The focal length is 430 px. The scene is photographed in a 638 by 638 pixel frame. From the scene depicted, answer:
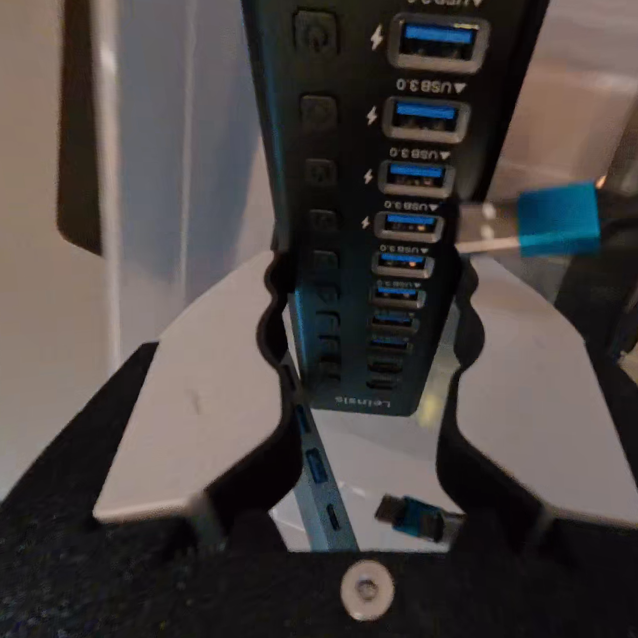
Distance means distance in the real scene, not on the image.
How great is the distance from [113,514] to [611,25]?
8.08 inches

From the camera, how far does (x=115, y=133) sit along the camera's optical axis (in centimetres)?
11.9

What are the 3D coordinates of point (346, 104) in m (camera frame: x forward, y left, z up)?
(0.082, -0.006, 0.042)

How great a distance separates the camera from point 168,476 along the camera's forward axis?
0.229 ft

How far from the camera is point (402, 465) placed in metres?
0.250

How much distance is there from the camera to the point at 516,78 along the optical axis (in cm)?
7.3

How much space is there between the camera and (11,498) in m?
0.070

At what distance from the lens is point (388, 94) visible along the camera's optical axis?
3.10 inches

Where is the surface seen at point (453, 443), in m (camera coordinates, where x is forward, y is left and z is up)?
(0.070, -0.023, -0.020)

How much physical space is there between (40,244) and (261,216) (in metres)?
0.157

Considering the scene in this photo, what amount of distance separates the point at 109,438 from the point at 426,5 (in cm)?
8.8

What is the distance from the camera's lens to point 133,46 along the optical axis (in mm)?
112

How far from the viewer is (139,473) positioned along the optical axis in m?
0.071

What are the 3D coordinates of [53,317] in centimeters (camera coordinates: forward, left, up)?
(31.2, 17.2, 0.3)

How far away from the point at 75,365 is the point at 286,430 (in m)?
0.293

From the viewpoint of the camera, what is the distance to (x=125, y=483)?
70mm
